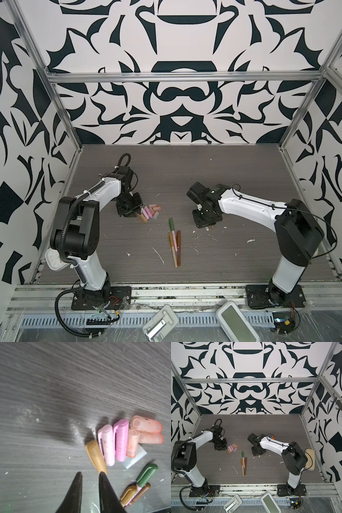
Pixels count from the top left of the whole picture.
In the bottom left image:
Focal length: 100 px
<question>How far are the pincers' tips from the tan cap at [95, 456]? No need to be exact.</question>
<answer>About 2 centimeters</answer>
